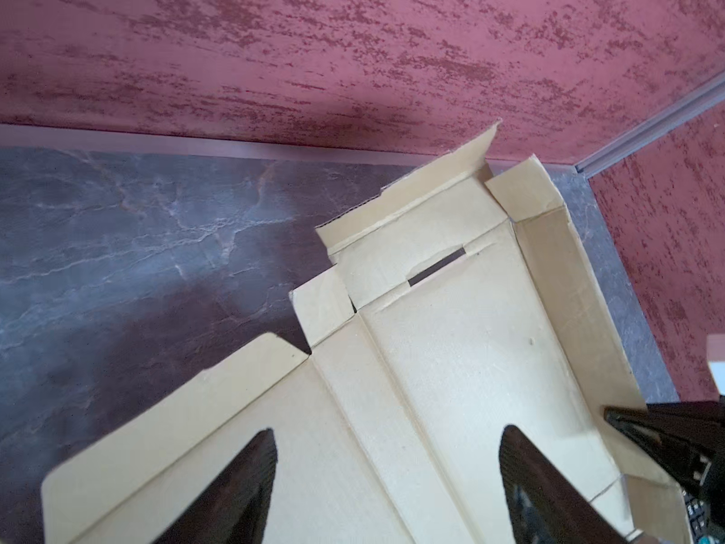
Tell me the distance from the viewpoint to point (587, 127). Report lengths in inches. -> approximately 19.9 inches
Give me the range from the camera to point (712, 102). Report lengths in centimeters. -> approximately 49.0 centimeters
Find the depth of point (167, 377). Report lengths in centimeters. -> approximately 23.6 centimeters
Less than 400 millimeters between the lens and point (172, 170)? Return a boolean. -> true
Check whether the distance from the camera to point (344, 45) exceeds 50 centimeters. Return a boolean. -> false
